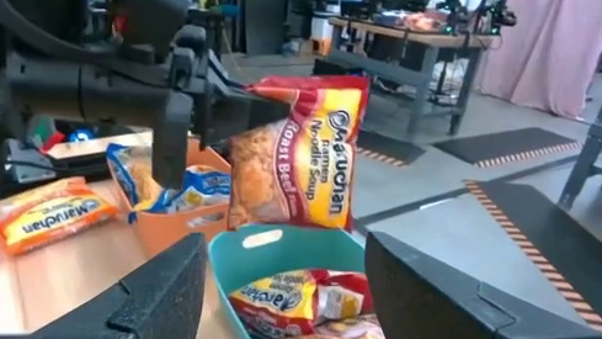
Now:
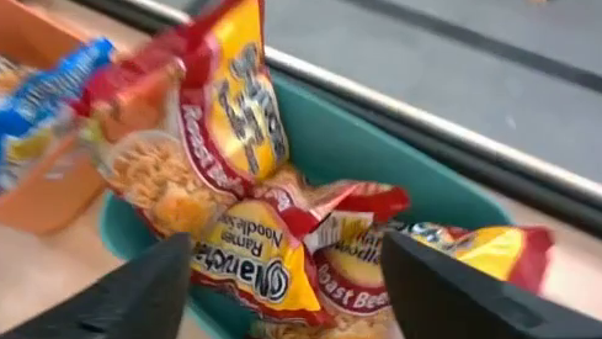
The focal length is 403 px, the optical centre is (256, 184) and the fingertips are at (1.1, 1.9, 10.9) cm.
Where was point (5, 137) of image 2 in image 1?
[191, 187]
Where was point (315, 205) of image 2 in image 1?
[332, 270]
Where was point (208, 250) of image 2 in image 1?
[257, 292]
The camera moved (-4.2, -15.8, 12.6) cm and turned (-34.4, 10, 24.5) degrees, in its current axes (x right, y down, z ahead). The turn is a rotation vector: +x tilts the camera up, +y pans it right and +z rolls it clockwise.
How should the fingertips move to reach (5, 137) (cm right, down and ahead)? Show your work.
In image 1: (191, 187)
Lens distortion: small
With the camera's turn undone = (191, 187) rotated by (34.4, -10, -24.5) degrees = (46, -31)
Shift in y = -31 - 137 = -168 px
Pixels from centre = -31 - 184 = -215 px
Depth = (focal length * move down - pixels from centre * move ahead) / shift = (403 * (-15.8) - (-215) * 12.6) / (-168) = (-6367.4 - (-2709)) / (-168) = -3658.4 / (-168) = 21.8 cm
Right of the camera: about -13.8 cm
Down from the camera: about -2.6 cm
From the fingertips = (right, down, depth) - fingertips = (-13.8, -2.6, 21.8) - (1.1, 1.9, 10.9) = (-14.9, -4.5, 10.9) cm
If I closed now, would that point be between the fingertips? no
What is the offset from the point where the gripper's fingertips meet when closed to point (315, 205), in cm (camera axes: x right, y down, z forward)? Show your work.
In image 1: (332, 270)
Lens distortion: small
With the camera's turn undone = (332, 270) rotated by (34.4, -10, -24.5) degrees = (239, -1)
Shift in y = -1 - 205 = -206 px
Pixels from centre = -1 - 184 = -185 px
Depth = (focal length * move down - pixels from centre * move ahead) / shift = (403 * (-15.8) - (-185) * 12.6) / (-206) = (-6367.4 - (-2331)) / (-206) = -4036.4 / (-206) = 19.6 cm
Right of the camera = (x - centre x) * depth / focal length = (315 - 256) * 19.6 / 403 = 2.9 cm
Down from the camera = (y - centre y) * depth / focal length = (205 - 184) * 19.6 / 403 = 1.0 cm
From the fingertips = (right, down, depth) - fingertips = (2.9, 1.0, 19.6) - (1.1, 1.9, 10.9) = (1.8, -0.9, 8.7) cm
If I closed now, would that point be between the fingertips? no
